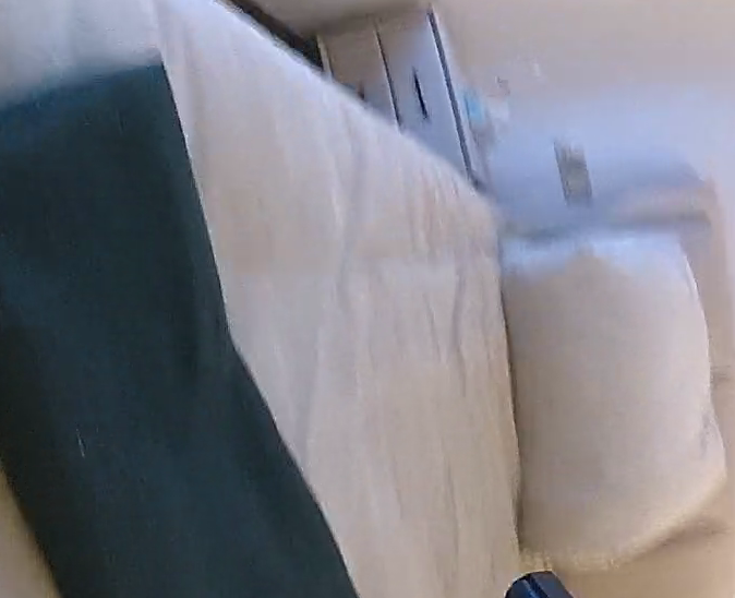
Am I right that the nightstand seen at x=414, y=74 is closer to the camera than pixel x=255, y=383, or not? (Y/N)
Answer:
N
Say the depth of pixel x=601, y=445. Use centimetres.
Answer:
124.2 centimetres
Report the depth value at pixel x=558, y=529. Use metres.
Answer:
1.276 metres
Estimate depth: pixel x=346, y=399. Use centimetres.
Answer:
37.1 centimetres
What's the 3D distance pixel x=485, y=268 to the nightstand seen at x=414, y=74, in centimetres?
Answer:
98.3 centimetres
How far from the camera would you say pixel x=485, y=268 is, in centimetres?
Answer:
107.8 centimetres
